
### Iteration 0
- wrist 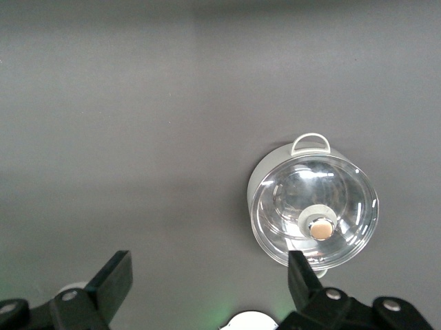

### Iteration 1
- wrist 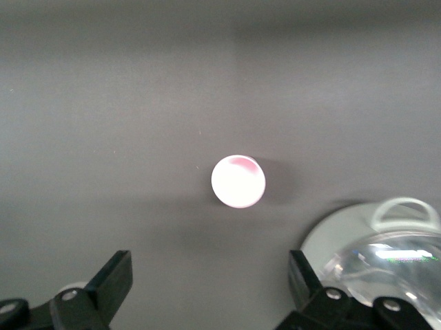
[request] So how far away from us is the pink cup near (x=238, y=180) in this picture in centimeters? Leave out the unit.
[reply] 41.6
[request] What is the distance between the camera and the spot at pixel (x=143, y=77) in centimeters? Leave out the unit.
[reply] 47.4
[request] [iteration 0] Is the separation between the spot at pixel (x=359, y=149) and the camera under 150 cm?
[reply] Yep
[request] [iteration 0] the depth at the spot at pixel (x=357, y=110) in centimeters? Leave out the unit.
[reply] 57.9
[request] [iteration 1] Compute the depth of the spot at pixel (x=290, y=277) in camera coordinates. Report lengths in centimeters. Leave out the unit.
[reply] 14.4
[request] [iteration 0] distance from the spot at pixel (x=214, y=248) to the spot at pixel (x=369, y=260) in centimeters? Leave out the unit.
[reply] 39.3
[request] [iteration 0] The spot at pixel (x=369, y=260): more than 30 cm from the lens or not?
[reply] Yep
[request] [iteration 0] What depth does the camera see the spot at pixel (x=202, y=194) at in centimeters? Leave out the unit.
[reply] 65.2
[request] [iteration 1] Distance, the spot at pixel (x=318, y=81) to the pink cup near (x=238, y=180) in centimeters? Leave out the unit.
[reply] 20.6
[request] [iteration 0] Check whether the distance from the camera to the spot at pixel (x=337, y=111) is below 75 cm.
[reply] Yep
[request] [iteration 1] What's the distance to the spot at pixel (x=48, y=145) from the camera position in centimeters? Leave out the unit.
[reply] 52.6
